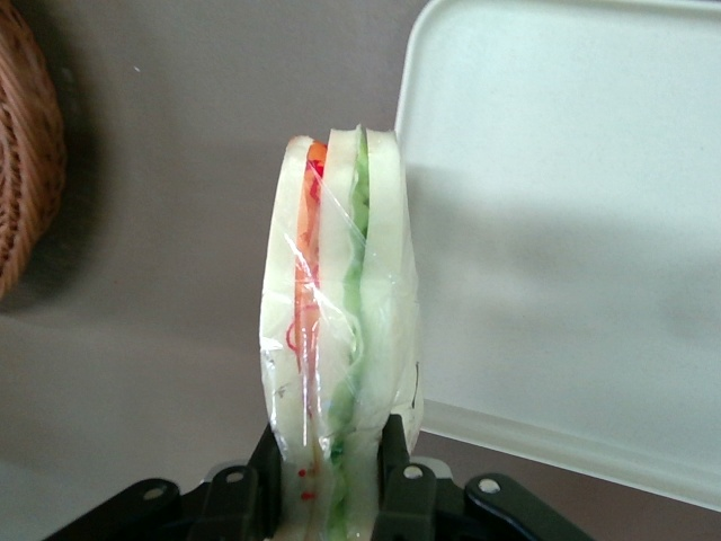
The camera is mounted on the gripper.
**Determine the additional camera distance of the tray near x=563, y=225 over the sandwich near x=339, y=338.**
102mm

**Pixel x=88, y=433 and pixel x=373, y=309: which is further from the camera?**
Pixel x=88, y=433

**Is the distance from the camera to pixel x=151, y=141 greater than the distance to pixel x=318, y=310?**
Yes

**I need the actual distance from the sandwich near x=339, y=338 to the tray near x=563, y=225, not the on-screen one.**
165mm

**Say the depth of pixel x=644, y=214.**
234mm

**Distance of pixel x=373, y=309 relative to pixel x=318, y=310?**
19mm

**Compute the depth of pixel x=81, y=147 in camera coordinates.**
300mm

